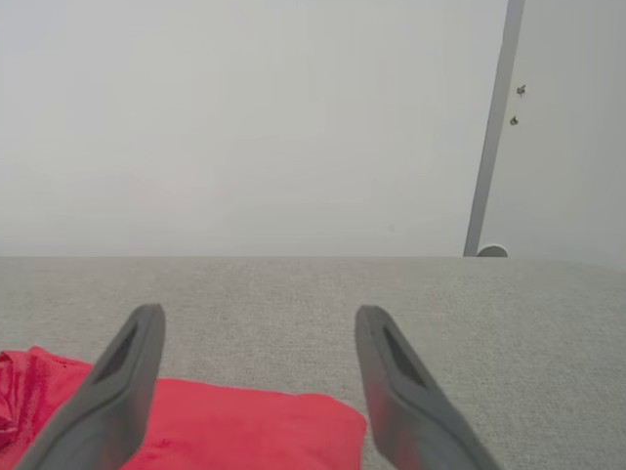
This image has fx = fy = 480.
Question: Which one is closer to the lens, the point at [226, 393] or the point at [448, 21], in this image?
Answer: The point at [226, 393]

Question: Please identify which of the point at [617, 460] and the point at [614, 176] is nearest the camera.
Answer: The point at [617, 460]

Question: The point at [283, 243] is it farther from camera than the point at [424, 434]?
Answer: Yes

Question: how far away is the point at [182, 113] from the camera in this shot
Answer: 57.6 centimeters

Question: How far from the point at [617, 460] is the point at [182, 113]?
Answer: 51.9 centimeters

